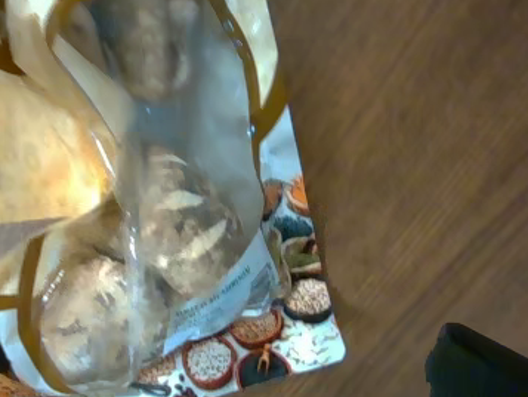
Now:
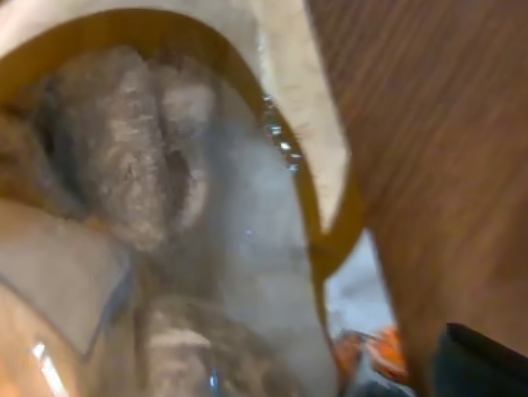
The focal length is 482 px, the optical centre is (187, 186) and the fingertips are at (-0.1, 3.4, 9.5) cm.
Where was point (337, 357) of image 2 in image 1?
[265, 194]
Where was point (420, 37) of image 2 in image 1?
out of view
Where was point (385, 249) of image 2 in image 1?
[300, 126]
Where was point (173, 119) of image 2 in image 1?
[174, 18]
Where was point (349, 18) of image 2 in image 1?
out of view
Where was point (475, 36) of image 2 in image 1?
out of view
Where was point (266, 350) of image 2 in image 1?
[220, 187]
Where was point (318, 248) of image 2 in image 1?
[256, 118]
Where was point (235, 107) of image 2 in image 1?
[211, 18]
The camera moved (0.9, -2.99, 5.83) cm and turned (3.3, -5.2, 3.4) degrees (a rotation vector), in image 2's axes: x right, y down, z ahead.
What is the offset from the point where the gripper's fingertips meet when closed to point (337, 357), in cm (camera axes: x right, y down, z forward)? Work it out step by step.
Same point in image 1: (265, 194)
Lens distortion: small
With the camera's turn undone = (265, 194) rotated by (-3.3, 5.2, -3.4) degrees = (312, 216)
Shift in y = 216 - 357 = -141 px
Pixels from centre = 216 - 186 = 30 px
Depth = (focal length * move down - pixels from centre * move ahead) / shift = (482 * (-2.99) - 30 * 5.83) / (-141) = (-1441.18 - 174.9) / (-141) = -1616.08 / (-141) = 11.5 cm
Right of the camera = (x - centre x) * depth / focal length = (337 - 187) * 11.5 / 482 = 3.6 cm
Down from the camera = (y - centre y) * depth / focal length = (357 - 186) * 11.5 / 482 = 4.1 cm
From the fingertips = (right, down, depth) - fingertips = (3.6, 4.1, 11.5) - (-0.1, 3.4, 9.5) = (3.7, 0.7, 2.0) cm
Between the fingers? maybe
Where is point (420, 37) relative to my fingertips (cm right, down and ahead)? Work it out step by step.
Same point in image 1: out of view, so can't triangulate
Depth by eye ~ 10.3 cm
Right of the camera = (x - centre x) * depth / focal length = (420 - 187) * 10.3 / 482 = 5.0 cm
Down from the camera = (y - centre y) * depth / focal length = (37 - 186) * 10.3 / 482 = -3.2 cm
From the fingertips = (right, down, depth) - fingertips = (5.0, -3.2, 10.3) - (-0.1, 3.4, 9.5) = (5.1, -6.6, 0.8) cm
Between the fingers? no
